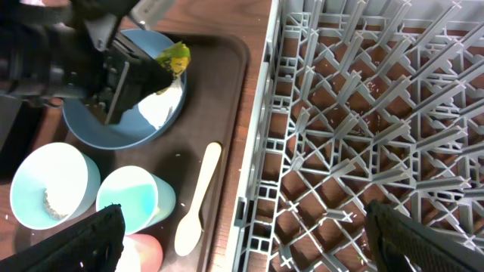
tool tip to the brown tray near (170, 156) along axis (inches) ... 10.1
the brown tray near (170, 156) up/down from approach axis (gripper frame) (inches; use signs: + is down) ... 4.6
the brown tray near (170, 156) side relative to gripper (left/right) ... left
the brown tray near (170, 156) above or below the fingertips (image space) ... above
